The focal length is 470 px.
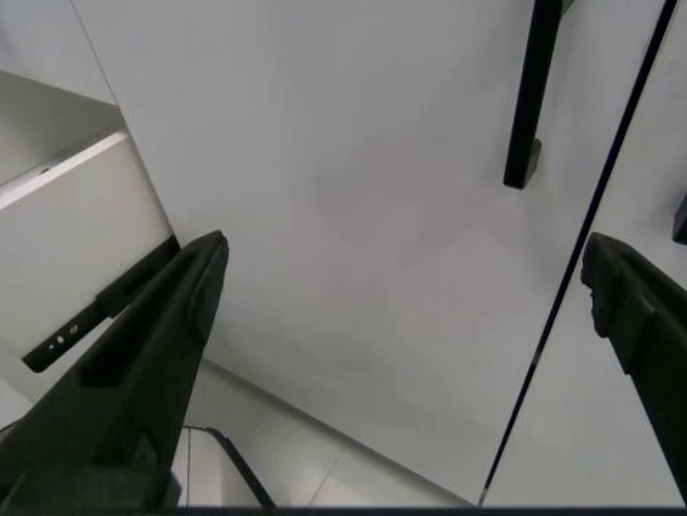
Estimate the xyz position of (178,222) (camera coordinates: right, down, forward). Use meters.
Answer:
(-0.174, -0.037, 0.503)

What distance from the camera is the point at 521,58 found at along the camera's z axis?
0.661 ft

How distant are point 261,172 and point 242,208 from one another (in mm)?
58

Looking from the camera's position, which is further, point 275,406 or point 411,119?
point 275,406

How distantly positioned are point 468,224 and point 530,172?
70 millimetres

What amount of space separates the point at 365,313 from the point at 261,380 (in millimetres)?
315

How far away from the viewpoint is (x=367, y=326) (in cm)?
41.7

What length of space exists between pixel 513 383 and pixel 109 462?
13.31 inches

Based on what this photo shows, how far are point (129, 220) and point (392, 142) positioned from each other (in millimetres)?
338

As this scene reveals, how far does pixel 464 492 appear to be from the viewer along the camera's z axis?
0.525 metres

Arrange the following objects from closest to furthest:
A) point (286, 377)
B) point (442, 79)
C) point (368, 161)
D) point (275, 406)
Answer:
point (442, 79), point (368, 161), point (286, 377), point (275, 406)

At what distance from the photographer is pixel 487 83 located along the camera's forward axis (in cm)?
21.7

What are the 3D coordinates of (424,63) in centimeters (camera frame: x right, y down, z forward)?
(4.0, -9.7, 22.9)

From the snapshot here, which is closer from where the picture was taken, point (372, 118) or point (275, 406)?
point (372, 118)

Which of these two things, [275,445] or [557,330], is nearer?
[557,330]

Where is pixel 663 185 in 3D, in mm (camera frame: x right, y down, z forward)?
(148, -33, 204)

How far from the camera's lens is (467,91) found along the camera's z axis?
225 mm

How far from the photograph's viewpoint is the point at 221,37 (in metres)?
0.296

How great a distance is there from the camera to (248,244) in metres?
0.445

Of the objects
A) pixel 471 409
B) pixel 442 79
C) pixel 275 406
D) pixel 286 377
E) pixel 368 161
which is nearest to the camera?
pixel 442 79

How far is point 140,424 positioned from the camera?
0.256 ft

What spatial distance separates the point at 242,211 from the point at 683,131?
325 mm

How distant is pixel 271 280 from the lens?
46.4 centimetres
